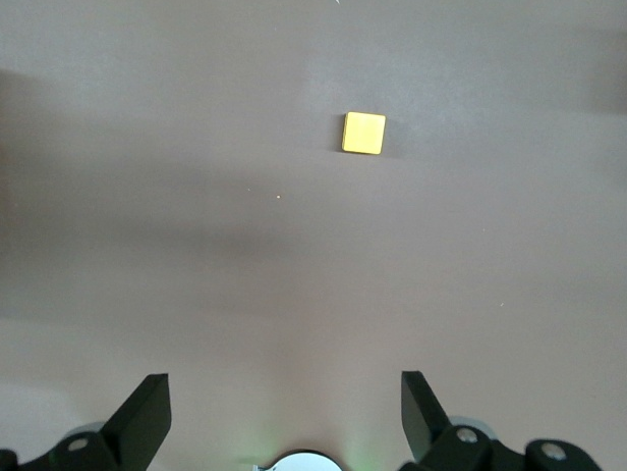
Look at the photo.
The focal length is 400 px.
* **the block at (364,132) to the point at (479,10) straight line (mm):** 219
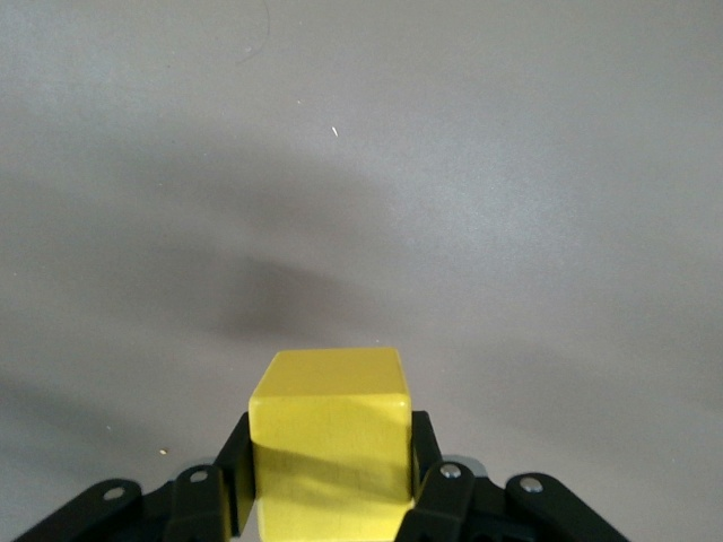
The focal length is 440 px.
* **the point at (433,346) to the small yellow cube at (331,436) straight line (mm):** 195
